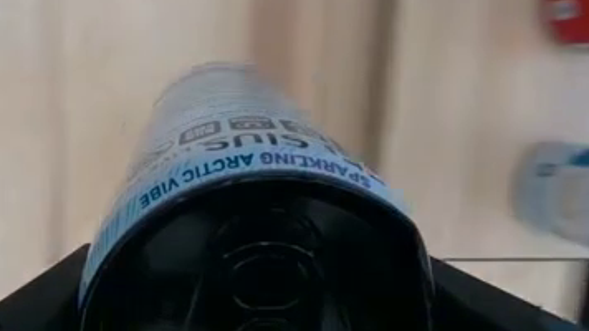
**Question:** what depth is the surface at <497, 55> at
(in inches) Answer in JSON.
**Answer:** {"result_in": 13.3}

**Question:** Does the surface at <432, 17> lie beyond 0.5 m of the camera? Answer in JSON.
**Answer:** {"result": false}

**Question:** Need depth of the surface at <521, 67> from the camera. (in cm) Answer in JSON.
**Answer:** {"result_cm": 34.4}

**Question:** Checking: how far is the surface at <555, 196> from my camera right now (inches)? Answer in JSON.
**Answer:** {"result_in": 13.0}

